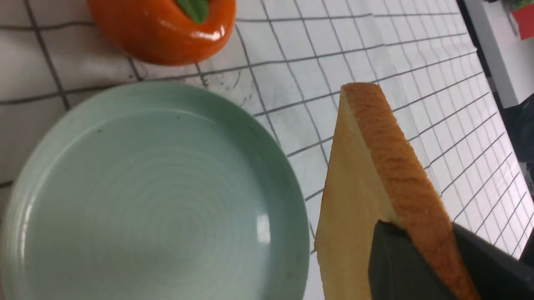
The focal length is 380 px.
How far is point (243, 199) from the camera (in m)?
0.27
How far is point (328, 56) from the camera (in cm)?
40.9
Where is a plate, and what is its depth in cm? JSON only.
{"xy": [146, 200], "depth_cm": 22.2}
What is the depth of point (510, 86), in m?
0.91
